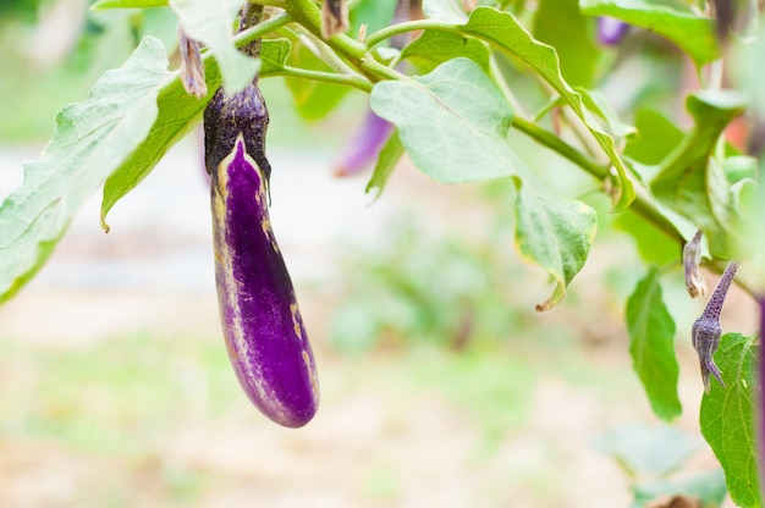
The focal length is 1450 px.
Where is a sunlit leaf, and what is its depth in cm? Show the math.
Pixel: (480, 150)
Opposite edges: (412, 79), (583, 263)
Apparent size = √((583 - 412)² + (263 - 79)²) = 251 px
Actual size ≈ 11.4 cm
Depth = focal length · actual size / apparent size = 1450 · 11.4 / 251 = 65.9 cm
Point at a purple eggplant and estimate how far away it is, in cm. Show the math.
Pixel: (256, 266)
Opposite edges: (221, 90), (285, 425)
Apparent size = √((285 - 221)² + (425 - 90)²) = 341 px
Actual size ≈ 16.4 cm
Depth = focal length · actual size / apparent size = 1450 · 16.4 / 341 = 69.7 cm
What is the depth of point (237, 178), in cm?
69.8
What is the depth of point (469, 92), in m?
0.691
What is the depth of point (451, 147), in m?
0.633
